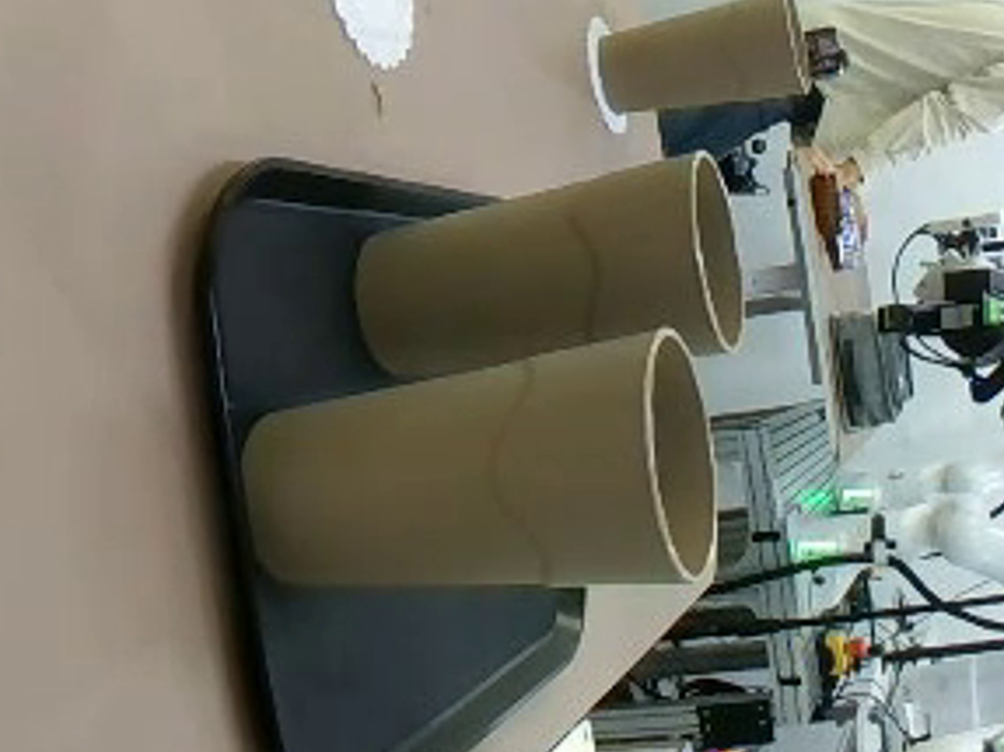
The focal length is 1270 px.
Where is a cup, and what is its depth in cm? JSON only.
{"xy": [554, 466], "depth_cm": 38.4}
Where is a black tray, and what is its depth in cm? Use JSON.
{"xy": [376, 683], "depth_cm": 50.8}
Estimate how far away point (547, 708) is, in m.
0.694
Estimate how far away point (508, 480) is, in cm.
39.0
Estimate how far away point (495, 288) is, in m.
0.510
